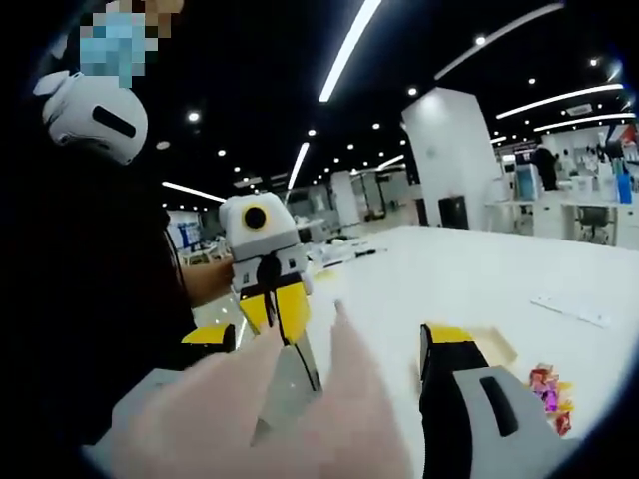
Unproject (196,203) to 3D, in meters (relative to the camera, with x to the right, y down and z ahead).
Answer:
(-2.921, -0.745, 4.171)

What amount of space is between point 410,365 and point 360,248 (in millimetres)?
1140

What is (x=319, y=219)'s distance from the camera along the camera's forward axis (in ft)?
16.999

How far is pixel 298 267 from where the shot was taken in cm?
19.5

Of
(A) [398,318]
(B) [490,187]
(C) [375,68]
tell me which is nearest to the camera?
(A) [398,318]

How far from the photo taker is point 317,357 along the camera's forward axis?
46.2cm

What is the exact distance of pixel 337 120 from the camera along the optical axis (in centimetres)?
313.6

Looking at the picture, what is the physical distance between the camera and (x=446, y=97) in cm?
213.8

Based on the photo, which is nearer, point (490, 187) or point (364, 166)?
point (490, 187)

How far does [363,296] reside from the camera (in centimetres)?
74.9

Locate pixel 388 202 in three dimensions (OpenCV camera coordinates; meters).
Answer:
(1.561, -0.813, 4.918)

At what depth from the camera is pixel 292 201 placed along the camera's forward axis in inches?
197.59

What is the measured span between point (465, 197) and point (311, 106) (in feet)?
8.072

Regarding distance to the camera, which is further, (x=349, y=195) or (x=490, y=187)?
(x=349, y=195)

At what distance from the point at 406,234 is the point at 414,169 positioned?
2.273 meters

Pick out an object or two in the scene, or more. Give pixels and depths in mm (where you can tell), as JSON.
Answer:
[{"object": "white table", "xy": [470, 268], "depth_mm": 683}, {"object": "white headset", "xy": [95, 115]}, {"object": "tan shallow container", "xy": [490, 345], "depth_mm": 293}]

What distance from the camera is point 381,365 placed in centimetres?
38.1

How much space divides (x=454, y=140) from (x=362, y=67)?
1521 millimetres
